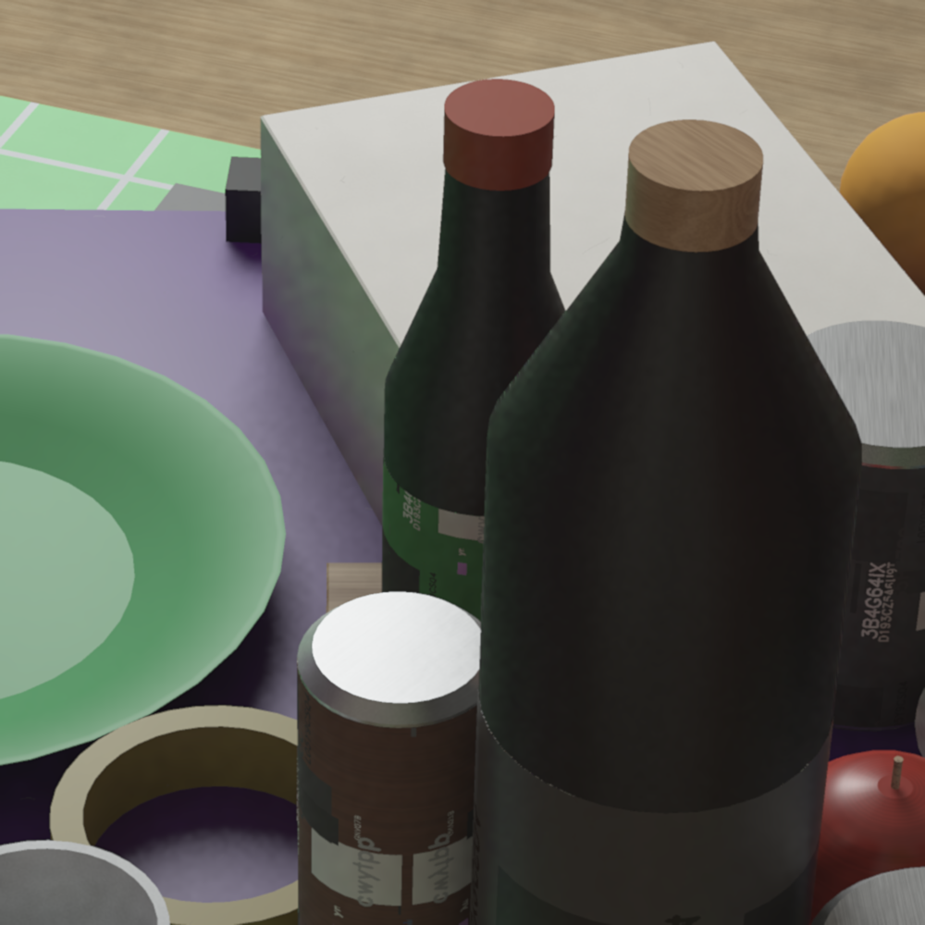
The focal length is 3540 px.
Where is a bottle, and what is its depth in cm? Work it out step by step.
Location: (664, 576)
Edge pixels: (485, 518), (853, 532)
Size in the image = sqrt((853 - 485)^2 + (532 - 518)^2) = 368 px
Real size: about 8.6 cm
Distance = focal length * real size / size in the image = 3540 * 8.6 / 368 = 82.7 cm
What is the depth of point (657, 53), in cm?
127.0
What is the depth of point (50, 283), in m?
1.29
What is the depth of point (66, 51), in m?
2.62
